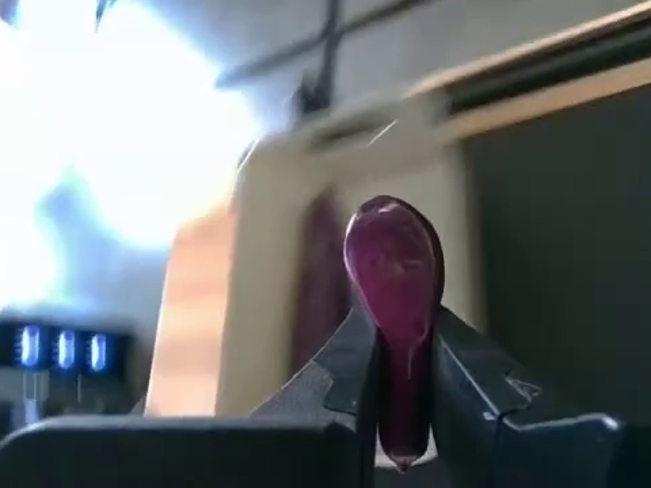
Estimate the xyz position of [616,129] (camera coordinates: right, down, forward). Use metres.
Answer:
(0.170, -0.067, 0.242)

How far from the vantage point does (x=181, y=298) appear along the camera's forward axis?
0.44 meters

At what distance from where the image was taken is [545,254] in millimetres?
247

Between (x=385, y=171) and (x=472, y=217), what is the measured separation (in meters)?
0.08

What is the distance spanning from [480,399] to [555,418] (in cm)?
1.1

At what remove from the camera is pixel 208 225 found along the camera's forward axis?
45.1 cm

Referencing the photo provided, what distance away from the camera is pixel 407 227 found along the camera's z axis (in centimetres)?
8.6

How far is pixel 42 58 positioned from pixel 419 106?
10.531 ft

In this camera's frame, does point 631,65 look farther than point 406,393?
Yes

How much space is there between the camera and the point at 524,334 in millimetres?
241

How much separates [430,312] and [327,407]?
0.04 m

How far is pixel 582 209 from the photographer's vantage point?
241 millimetres

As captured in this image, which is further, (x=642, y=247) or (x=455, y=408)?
(x=642, y=247)

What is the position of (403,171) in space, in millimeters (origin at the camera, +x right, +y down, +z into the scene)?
(58, -53, 320)

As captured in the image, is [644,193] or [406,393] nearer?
[406,393]

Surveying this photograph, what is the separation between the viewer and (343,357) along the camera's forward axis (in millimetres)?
76

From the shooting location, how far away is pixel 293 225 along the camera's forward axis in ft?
1.15

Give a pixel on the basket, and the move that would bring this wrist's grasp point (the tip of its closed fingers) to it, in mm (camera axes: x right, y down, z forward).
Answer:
(286, 258), offset (-48, -9, 231)
